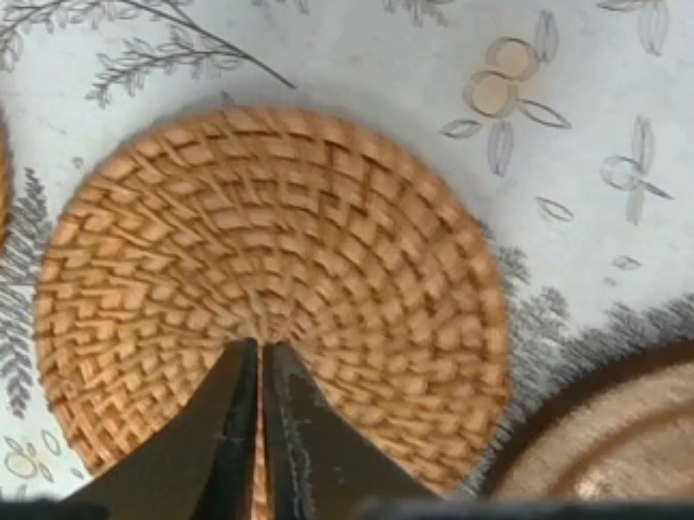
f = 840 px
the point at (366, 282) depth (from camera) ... 0.181 m.
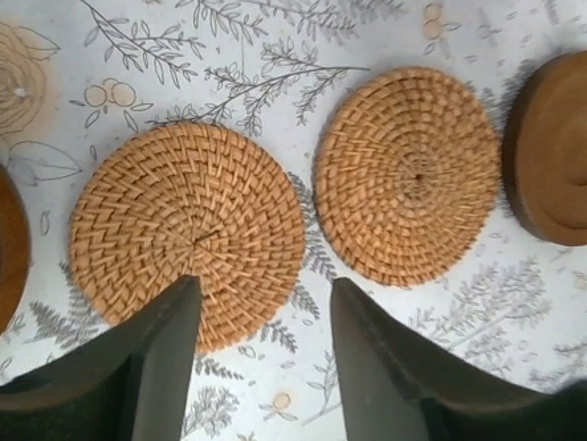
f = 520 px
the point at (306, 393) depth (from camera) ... 0.257 m.
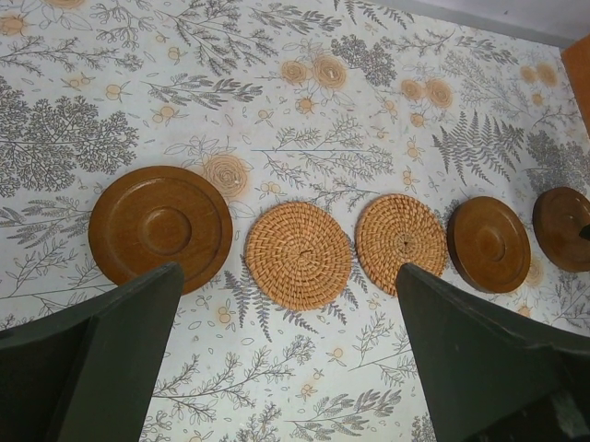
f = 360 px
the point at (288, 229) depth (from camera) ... 0.326 m.
